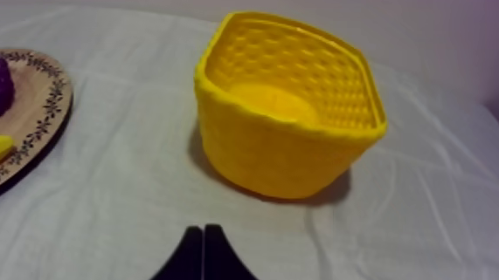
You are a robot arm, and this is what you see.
(1) Can you tell whether the yellow basket is broader than 9 centimeters? (Y/N)
Solution: Y.
(2) Which of the wooden board and the yellow basket is at the front, depth-wise?
Solution: yellow basket
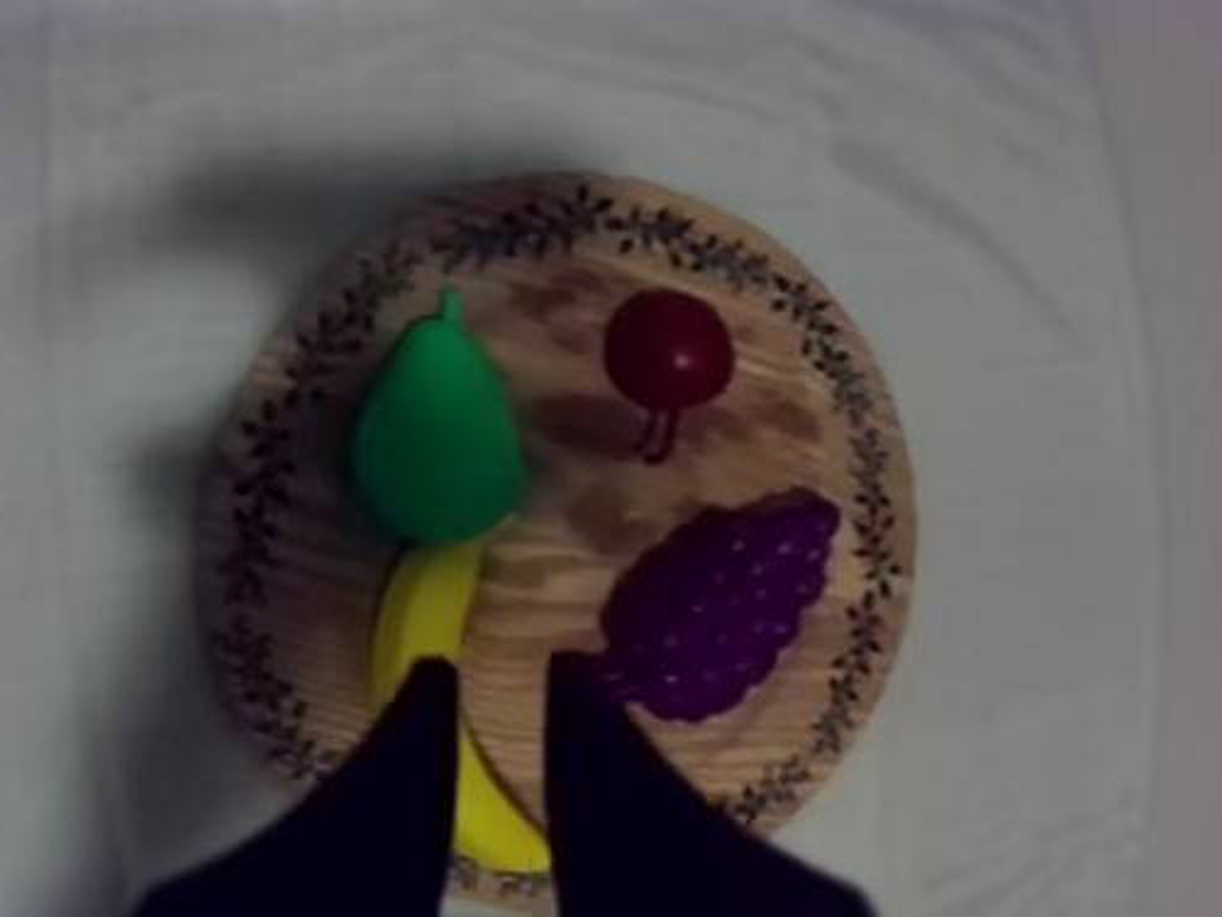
(3) Can you tell whether the pear is broader than 10 centimeters? (Y/N)
Solution: N.
